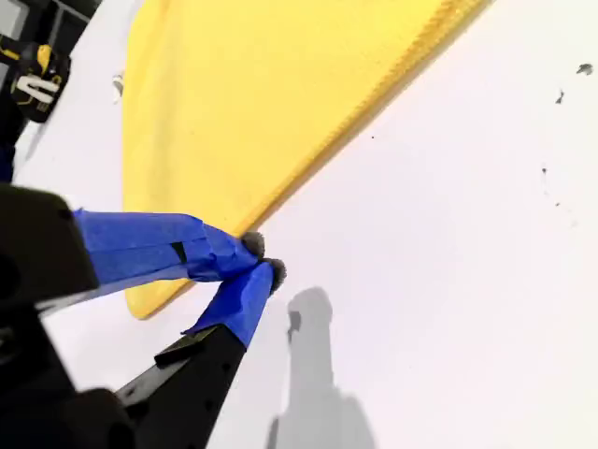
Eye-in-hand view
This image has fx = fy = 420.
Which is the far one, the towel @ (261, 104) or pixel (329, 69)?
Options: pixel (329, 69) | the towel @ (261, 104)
the towel @ (261, 104)
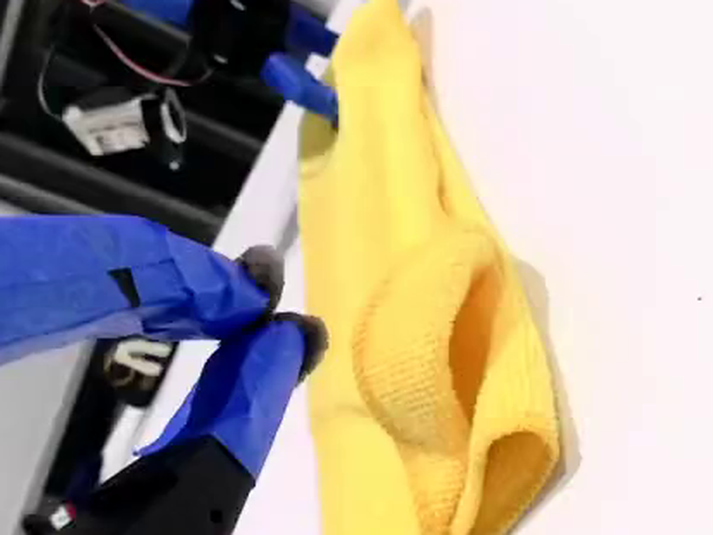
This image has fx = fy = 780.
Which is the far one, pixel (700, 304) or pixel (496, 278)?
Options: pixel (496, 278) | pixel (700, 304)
pixel (496, 278)
